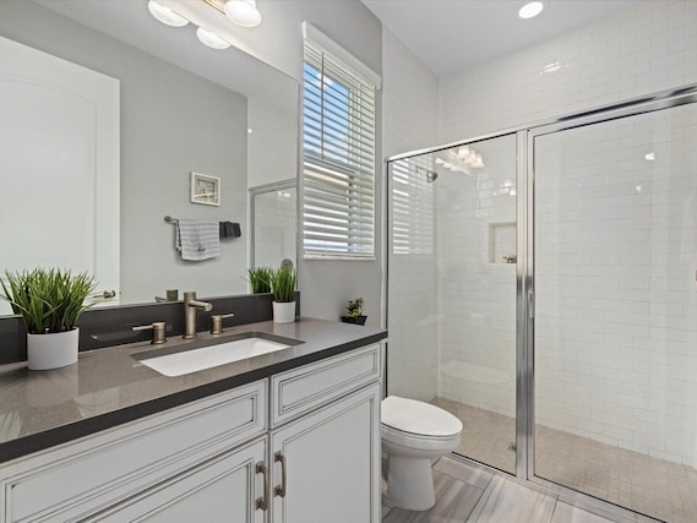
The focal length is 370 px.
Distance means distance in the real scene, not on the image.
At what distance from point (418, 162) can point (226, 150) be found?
1.38 meters

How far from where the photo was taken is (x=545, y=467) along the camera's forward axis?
198 cm

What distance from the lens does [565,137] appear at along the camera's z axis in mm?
2110

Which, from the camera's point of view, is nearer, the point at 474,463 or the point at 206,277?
the point at 206,277

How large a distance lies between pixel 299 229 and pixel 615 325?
1.91 m

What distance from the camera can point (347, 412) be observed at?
1277mm

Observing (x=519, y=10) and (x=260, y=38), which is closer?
(x=260, y=38)

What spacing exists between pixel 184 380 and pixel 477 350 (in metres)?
1.99

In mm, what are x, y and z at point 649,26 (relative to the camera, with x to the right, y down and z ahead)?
(1814, -1414, 2153)

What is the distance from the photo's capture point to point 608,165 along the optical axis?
6.81 ft

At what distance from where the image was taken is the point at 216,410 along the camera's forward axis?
89cm

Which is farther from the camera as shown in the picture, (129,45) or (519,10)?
(519,10)

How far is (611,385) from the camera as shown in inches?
84.5

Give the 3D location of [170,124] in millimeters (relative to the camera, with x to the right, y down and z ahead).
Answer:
(-657, -509, 1373)

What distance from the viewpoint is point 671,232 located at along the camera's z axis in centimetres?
183

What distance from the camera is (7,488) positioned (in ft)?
1.95

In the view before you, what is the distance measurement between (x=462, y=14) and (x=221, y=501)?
2.73 metres

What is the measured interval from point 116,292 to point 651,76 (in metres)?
3.02

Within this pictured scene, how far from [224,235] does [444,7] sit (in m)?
1.95

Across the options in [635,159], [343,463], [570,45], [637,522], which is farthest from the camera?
[570,45]

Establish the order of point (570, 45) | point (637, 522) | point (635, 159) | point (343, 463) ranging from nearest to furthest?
point (343, 463) < point (637, 522) < point (635, 159) < point (570, 45)

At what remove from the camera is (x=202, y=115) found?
1477 mm

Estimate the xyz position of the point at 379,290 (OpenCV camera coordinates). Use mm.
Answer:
(206, 196, 2433)
